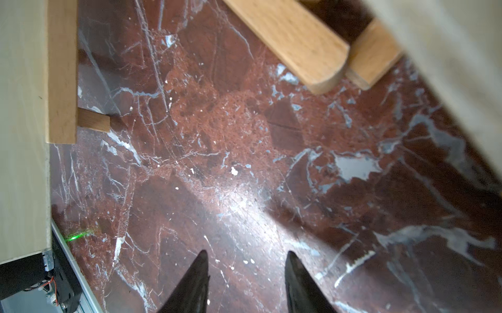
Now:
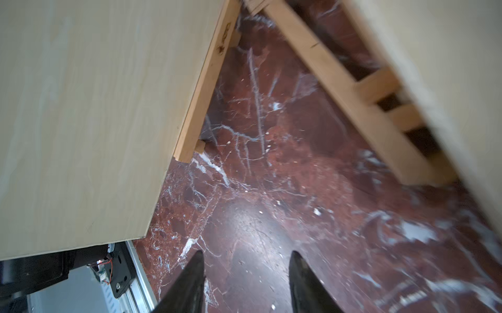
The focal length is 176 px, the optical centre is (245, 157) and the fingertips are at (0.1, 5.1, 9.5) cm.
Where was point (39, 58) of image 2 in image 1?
out of view
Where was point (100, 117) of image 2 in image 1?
out of view
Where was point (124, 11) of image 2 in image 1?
out of view
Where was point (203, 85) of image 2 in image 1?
[50, 26]
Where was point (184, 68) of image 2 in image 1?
out of view
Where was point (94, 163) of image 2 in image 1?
out of view
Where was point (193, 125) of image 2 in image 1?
[55, 89]
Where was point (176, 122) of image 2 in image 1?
[34, 90]
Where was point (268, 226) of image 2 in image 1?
[187, 204]
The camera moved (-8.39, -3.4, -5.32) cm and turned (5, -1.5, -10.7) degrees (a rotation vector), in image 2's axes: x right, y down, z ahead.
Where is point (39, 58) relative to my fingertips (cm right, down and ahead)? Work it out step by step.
In image 1: out of view, so can't triangulate
Depth ≈ 13.0 cm
Right of the camera ≈ -15.2 cm
Down from the camera ≈ -6.9 cm
Offset = (right, down, depth) − fingertips = (-15.2, -6.9, 13.0) − (0.1, 5.1, 9.5) = (-15.3, -12.0, 3.5) cm
Between the fingers? no
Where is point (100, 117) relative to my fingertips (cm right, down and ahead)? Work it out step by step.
In image 1: out of view, so can't triangulate
Depth ≈ 16.5 cm
Right of the camera ≈ -13.6 cm
Down from the camera ≈ -3.5 cm
Offset = (right, down, depth) − fingertips = (-13.6, -3.5, 16.5) − (0.1, 5.1, 9.5) = (-13.7, -8.6, 7.0) cm
Between the fingers? no
